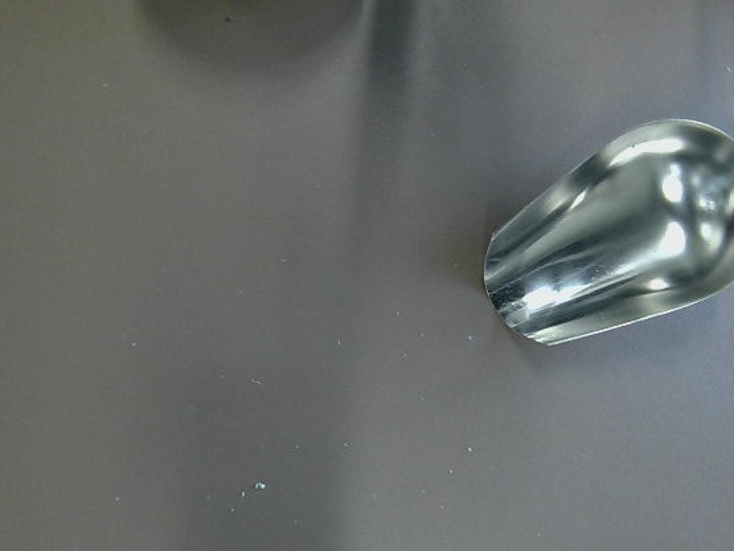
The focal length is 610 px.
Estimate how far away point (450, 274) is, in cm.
35.3
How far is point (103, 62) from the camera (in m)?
0.356
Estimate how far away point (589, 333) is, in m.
0.335
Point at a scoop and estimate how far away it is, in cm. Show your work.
Pixel: (642, 232)
Edge pixels: (624, 134), (705, 297)
Span in the image = sqrt((705 - 624)^2 + (297 - 134)^2) = 182 px
Actual span ≈ 9.6 cm
Distance = focal length * actual span / span in the image = 610 * 9.6 / 182 = 32.2 cm
